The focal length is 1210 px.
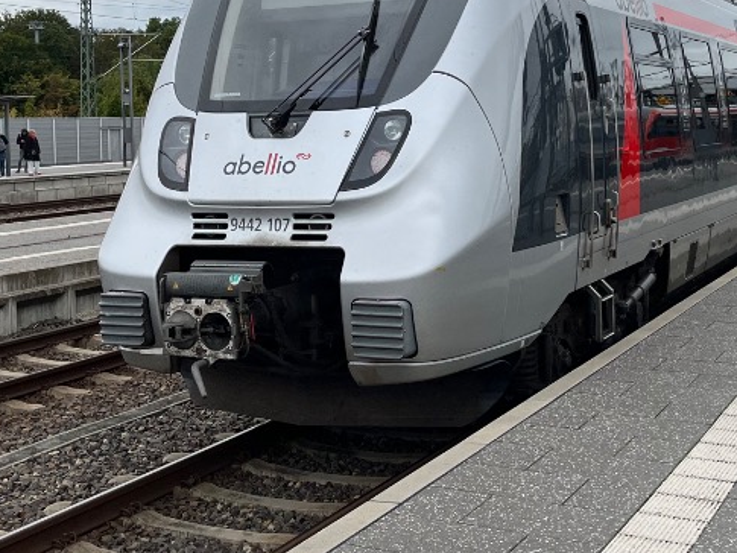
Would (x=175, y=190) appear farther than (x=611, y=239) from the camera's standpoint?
No

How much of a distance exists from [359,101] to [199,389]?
5.86ft

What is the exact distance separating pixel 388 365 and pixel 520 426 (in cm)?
84

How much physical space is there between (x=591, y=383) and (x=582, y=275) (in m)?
0.65

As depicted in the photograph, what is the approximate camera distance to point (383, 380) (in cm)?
589

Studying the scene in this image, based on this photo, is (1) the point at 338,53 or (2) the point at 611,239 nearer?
(1) the point at 338,53

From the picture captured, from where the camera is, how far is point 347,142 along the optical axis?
237 inches

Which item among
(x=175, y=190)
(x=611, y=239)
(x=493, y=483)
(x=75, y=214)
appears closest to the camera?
(x=493, y=483)

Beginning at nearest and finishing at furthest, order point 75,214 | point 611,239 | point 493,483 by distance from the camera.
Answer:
point 493,483 → point 611,239 → point 75,214

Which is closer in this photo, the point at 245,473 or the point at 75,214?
the point at 245,473

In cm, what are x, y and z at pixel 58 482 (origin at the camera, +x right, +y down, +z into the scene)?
(-174, 114, 705)

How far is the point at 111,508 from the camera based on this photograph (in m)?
6.19

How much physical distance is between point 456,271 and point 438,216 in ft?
0.90

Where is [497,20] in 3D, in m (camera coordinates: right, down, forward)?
(0.69, -1.36, 6.29)

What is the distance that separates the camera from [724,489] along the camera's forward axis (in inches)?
204

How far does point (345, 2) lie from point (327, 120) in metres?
0.86

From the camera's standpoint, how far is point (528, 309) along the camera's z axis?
6.47 metres

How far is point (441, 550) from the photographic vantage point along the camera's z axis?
4577mm

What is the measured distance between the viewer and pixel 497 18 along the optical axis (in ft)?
20.7

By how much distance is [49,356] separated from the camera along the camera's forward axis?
35.4 ft

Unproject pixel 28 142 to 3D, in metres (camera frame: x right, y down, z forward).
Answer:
(-9.42, -3.75, 33.69)

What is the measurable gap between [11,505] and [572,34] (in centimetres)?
414

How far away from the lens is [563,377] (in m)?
7.18
